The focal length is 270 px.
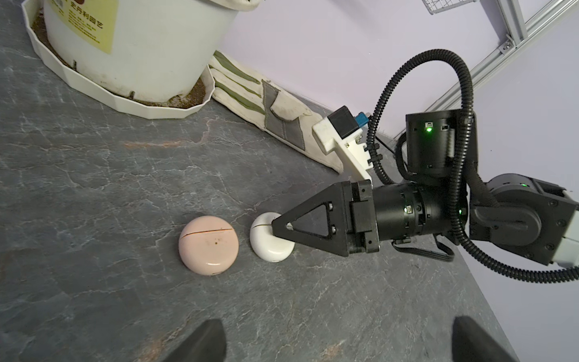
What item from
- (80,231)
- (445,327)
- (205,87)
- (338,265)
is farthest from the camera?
(445,327)

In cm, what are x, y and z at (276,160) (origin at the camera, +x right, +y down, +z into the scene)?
(-1.5, -2.8, 39.5)

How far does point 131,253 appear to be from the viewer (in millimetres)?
230

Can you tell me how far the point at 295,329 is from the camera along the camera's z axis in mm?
268

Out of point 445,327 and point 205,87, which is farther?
point 445,327

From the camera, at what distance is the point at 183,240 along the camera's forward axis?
0.786ft

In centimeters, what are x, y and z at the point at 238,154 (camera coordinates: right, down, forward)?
(-6.1, -3.2, 35.7)

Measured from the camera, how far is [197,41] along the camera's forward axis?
10.70 inches

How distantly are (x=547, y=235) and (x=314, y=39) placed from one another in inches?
17.65

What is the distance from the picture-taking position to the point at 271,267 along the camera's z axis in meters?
0.291

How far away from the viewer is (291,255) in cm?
31.6

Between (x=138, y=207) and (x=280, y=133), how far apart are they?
22.7 centimetres

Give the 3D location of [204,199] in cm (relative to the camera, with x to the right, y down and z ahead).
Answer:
(-8.3, 1.8, 29.2)

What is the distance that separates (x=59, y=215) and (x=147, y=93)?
0.135 metres

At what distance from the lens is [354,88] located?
621 millimetres

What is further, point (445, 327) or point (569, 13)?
point (569, 13)

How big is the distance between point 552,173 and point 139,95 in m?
0.801

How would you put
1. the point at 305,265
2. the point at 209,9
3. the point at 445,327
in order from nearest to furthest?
the point at 209,9
the point at 305,265
the point at 445,327

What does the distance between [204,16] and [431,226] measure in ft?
0.894

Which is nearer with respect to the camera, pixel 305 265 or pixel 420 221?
pixel 420 221

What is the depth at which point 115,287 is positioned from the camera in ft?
0.696

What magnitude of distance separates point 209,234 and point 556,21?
0.884m

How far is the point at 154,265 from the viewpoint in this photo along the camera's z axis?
233mm
